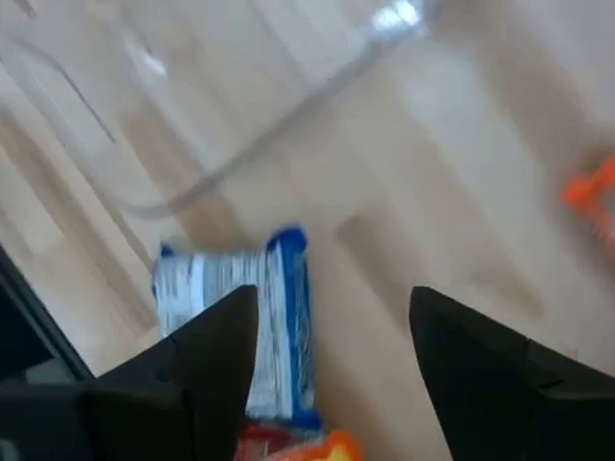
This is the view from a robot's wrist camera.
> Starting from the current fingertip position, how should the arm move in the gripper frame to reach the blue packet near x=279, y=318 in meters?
left 0.025, down 0.080 and forward 0.120
